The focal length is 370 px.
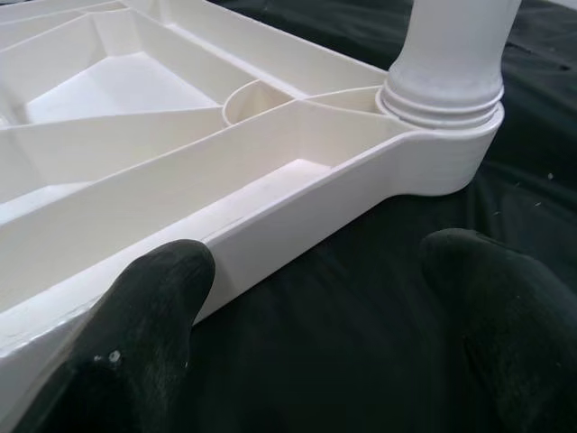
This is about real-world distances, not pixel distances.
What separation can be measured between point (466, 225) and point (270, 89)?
4.85 inches

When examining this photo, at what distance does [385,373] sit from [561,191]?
0.127 metres

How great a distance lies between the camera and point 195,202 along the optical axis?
6.48 inches

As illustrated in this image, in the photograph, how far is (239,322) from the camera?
0.432 feet

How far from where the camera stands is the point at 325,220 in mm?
141

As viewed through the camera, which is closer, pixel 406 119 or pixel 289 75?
pixel 406 119

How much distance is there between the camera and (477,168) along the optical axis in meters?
0.173

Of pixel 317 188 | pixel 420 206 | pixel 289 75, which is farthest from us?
pixel 289 75

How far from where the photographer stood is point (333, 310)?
0.134 m

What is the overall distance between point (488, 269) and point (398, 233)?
8.7cm

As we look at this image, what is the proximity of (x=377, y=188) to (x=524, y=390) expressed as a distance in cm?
10.3

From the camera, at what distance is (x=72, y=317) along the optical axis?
8.6 centimetres

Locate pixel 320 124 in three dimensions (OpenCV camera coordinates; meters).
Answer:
(0.017, -0.043, 0.179)

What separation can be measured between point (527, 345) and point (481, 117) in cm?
11.5

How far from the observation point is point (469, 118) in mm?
149

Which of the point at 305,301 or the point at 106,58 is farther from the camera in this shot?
the point at 106,58

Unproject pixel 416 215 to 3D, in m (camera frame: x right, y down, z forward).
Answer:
(0.061, 0.002, 0.169)

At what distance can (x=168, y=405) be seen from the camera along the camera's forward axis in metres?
0.073

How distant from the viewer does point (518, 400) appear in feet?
0.200

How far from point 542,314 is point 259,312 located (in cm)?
9.3

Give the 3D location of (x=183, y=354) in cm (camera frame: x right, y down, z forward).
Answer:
(-2.3, 3.1, 7.9)

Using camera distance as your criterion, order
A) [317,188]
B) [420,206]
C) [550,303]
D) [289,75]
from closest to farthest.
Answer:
[550,303] → [317,188] → [420,206] → [289,75]

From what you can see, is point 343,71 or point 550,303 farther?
point 343,71
